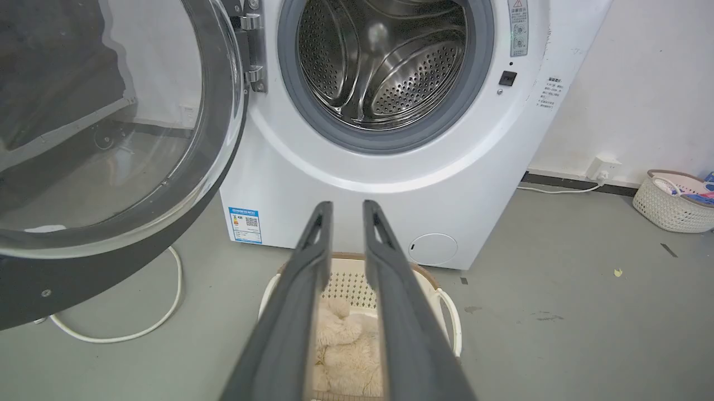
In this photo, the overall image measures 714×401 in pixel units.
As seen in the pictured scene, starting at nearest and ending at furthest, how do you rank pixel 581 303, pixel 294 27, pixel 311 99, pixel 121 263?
pixel 121 263 < pixel 294 27 < pixel 311 99 < pixel 581 303

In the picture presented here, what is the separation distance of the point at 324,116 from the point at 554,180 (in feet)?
3.540

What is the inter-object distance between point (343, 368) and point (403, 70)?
721 millimetres

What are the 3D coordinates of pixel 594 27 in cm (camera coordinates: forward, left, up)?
(36.6, -34.1, 23.7)

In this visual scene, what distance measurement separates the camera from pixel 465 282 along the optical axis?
0.697 metres

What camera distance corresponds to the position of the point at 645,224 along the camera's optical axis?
985 millimetres

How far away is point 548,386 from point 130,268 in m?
0.740

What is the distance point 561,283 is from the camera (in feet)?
2.381

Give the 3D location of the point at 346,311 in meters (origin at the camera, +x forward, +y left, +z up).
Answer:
(0.520, 0.016, -0.225)

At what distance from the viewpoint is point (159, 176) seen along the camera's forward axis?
1.113 ft

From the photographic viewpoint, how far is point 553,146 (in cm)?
104.1

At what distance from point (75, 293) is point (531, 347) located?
77.4 cm

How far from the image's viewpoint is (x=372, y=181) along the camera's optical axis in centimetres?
56.2

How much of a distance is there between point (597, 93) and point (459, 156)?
31.97 inches

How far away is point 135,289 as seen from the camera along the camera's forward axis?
22.69 inches

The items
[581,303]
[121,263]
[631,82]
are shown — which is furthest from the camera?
[631,82]

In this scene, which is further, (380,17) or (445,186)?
(380,17)

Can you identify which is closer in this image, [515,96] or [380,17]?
[515,96]

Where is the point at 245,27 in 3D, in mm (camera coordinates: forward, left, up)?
(386, 158, 240)

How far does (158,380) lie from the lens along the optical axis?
1.472 ft

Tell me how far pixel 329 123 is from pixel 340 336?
14.36 inches

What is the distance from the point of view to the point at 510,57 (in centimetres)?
41.6
